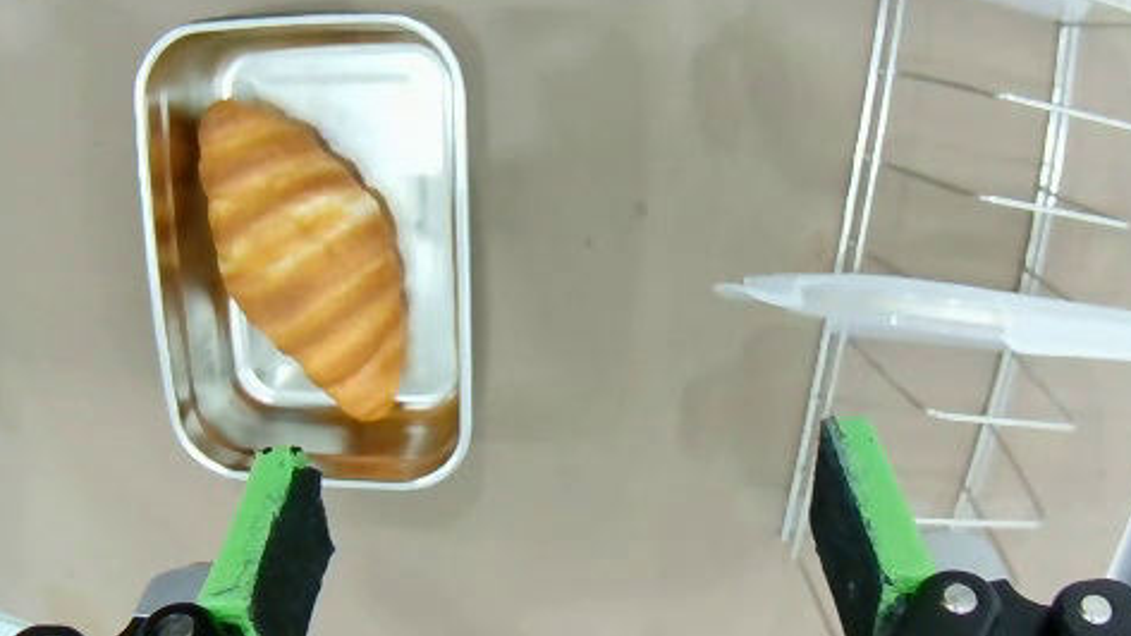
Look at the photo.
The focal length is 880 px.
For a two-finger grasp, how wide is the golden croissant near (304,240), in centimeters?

6.9 centimeters

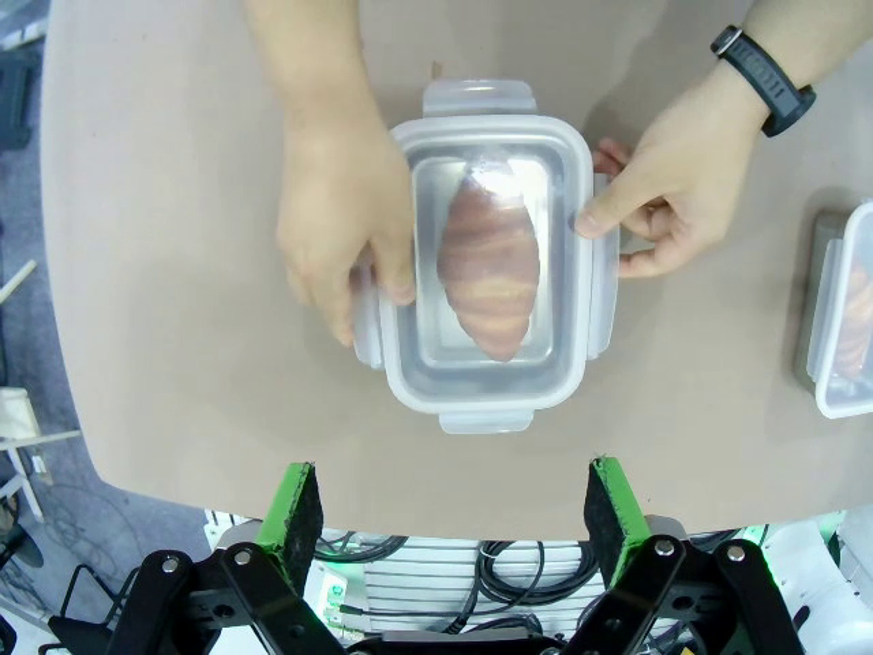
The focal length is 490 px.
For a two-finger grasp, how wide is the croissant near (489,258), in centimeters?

6.8 centimeters

